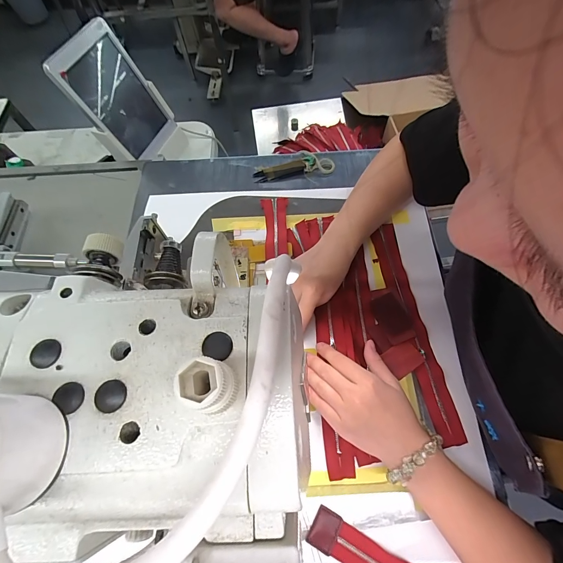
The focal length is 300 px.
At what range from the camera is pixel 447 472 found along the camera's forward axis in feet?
0.922

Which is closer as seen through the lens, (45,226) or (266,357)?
(266,357)

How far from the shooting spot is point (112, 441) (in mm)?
114

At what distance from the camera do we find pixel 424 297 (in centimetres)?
40.5

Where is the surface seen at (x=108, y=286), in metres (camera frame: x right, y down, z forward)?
(-0.090, 0.002, 0.158)

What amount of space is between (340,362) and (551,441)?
172 mm

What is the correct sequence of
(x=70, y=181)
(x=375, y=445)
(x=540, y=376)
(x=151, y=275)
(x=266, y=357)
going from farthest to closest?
(x=70, y=181), (x=375, y=445), (x=540, y=376), (x=151, y=275), (x=266, y=357)

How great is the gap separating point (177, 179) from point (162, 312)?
1.420 feet

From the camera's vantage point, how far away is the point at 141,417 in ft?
0.383

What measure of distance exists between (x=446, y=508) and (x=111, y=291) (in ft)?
1.081

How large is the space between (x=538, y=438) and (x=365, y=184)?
0.327m

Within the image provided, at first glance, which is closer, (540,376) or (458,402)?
(540,376)

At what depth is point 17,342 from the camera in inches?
5.17

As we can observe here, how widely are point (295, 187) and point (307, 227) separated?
0.090 m

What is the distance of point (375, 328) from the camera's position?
1.276 feet

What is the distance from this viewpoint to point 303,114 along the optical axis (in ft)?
3.180

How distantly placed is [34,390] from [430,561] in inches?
15.00

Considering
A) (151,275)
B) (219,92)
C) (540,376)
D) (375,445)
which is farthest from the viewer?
(219,92)

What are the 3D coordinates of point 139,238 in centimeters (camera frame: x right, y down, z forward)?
(-15.8, -4.8, 33.7)

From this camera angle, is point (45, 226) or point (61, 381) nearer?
point (61, 381)

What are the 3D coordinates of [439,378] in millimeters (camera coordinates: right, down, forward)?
(189, 117, 364)

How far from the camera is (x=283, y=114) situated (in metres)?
0.952

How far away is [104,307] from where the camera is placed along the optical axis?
0.136 meters
